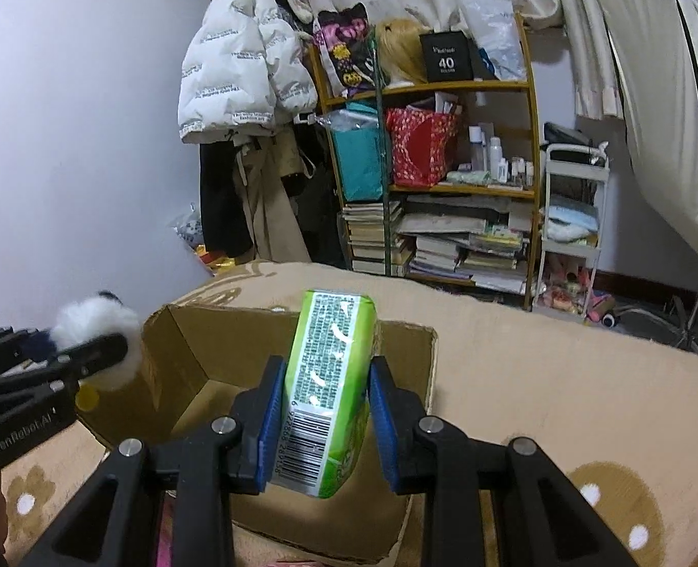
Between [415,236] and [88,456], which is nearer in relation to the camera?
[88,456]

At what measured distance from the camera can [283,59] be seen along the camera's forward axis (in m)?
0.80

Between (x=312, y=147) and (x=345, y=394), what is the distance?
1.24m

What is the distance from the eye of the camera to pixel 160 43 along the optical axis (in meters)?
0.89

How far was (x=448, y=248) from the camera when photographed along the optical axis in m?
1.04

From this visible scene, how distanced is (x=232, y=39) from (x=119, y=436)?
1012mm

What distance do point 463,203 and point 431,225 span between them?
0.441 ft

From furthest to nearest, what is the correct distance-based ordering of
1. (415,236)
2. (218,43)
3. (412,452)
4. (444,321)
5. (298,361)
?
(415,236)
(218,43)
(444,321)
(298,361)
(412,452)

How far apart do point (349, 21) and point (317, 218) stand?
76.2cm

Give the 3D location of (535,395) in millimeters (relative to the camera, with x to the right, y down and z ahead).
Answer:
(182, 107, 254)

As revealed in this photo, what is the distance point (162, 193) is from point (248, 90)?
0.63 metres

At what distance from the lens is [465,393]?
278 millimetres

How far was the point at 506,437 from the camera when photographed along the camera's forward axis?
0.23 meters

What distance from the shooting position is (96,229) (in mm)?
911

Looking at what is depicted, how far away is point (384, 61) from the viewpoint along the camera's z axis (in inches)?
32.89

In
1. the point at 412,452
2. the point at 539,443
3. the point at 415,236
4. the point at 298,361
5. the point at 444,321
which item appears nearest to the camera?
the point at 412,452

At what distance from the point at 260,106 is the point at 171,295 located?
88.8 cm

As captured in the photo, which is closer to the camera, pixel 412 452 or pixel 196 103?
pixel 412 452

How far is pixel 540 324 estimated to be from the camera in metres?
0.34

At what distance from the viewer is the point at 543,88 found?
79.1 centimetres

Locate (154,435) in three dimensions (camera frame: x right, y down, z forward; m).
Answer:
(-0.189, 0.151, 0.241)

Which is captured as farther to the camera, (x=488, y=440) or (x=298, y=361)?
(x=488, y=440)

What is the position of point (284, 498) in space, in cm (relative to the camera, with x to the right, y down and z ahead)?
(-4.8, 17.2, 20.6)
